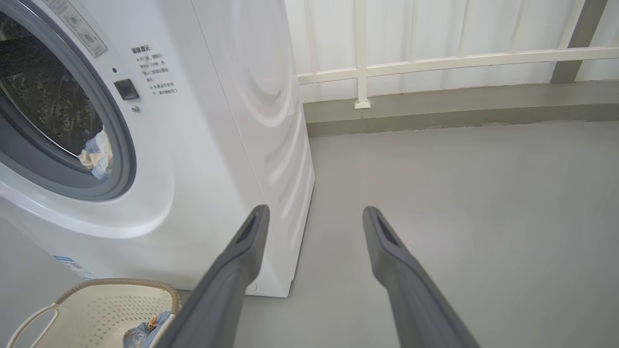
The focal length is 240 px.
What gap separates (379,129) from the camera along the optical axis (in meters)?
0.921

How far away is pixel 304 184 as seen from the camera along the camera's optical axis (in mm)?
620

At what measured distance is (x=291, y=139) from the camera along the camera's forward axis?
52.1 cm

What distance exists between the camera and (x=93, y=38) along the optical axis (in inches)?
8.71

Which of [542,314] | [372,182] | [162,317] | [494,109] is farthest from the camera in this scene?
[494,109]

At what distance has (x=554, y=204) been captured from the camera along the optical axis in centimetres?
53.6

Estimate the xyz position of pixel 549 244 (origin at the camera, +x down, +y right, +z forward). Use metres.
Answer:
(0.141, 0.490, 0.462)

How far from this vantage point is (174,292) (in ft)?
1.306

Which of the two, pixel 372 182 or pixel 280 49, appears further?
pixel 372 182

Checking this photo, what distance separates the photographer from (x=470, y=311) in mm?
400

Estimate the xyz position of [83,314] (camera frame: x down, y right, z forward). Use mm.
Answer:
(281, -457, 454)

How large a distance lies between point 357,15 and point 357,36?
6.5 cm

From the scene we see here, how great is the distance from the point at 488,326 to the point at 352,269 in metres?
0.245

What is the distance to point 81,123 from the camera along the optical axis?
1.592 feet

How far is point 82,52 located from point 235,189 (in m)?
0.213

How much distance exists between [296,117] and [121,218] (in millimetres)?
401

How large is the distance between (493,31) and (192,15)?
103.1 cm

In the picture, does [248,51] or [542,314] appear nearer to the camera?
[248,51]

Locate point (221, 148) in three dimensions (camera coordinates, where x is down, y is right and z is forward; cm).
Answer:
(-3.0, -9.7, 26.2)

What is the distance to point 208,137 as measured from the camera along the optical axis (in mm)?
249

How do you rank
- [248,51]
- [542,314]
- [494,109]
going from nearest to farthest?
1. [248,51]
2. [542,314]
3. [494,109]

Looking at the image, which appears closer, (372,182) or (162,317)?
(162,317)

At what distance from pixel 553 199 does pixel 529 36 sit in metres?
0.639
